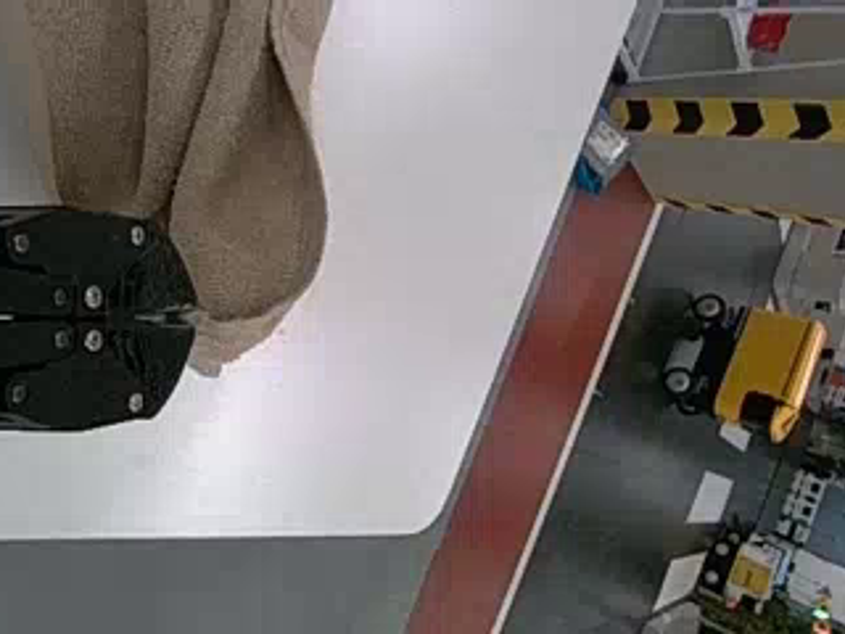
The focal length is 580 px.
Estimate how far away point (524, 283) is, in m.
0.56
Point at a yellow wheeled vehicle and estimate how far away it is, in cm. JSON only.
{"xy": [740, 368], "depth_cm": 351.3}
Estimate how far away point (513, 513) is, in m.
2.65
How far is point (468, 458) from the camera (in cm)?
215.3
